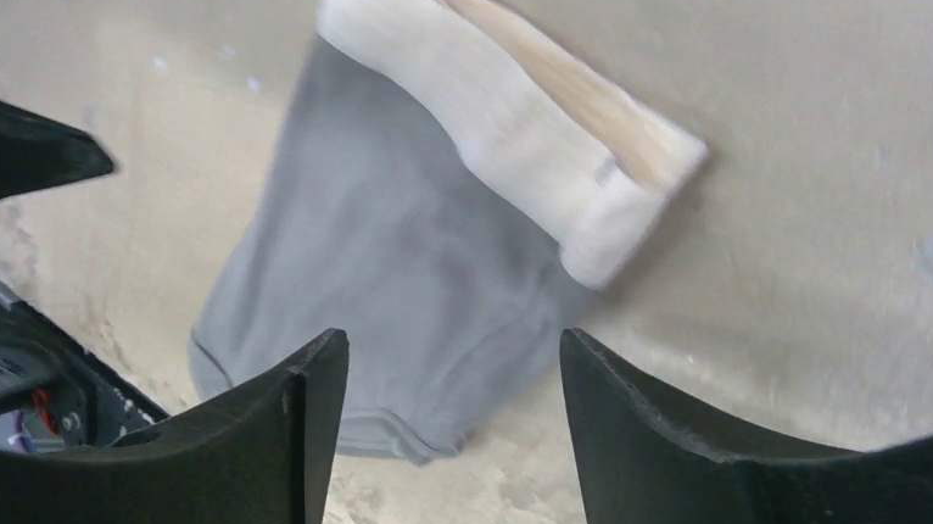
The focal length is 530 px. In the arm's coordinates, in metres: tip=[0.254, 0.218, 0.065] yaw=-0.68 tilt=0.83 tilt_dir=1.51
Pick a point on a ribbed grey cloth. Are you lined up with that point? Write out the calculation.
Ribbed grey cloth: at (386, 252)
Where the gripper would land if lowered vertically: (534, 295)
Gap right in the picture ≈ -0.068 m
Gap up in the picture ≈ 0.009 m
Picture right, in the arm's axes = (cos(yaw), sin(yaw)) = (cos(-0.68), sin(-0.68)) = (0.778, -0.629)
Picture up, in the arm's axes = (-sin(yaw), cos(yaw)) = (0.629, 0.778)
Move = gap right × picture right + gap up × picture up = -0.068 × (0.778, -0.629) + 0.009 × (0.629, 0.778) = (-0.047, 0.050) m
Target = tip + move = (0.254, 0.218) + (-0.047, 0.050) = (0.207, 0.268) m
Distance to move = √((-0.047)² + 0.050²) = 0.069 m
Lined up (within 0.02 m)? 0.069 ≥ 0.02, so no
